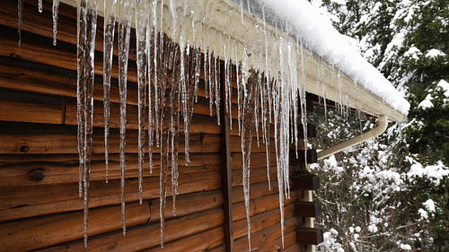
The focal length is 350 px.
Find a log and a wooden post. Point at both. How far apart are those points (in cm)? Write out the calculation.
Log: at (146, 234), depth ≈ 173.8 cm
Wooden post: at (226, 169), depth ≈ 222.3 cm
Gap in the image plane ≈ 48.3 cm
Depth gap = 222.3 − 173.8 = 48.5 cm
Distance = √(gap in the image plane² + depth gap²) = √(48.3² + 48.5²) = 68.4 cm
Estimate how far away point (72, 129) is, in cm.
149.3
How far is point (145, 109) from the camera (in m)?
1.358
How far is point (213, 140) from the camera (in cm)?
223.4
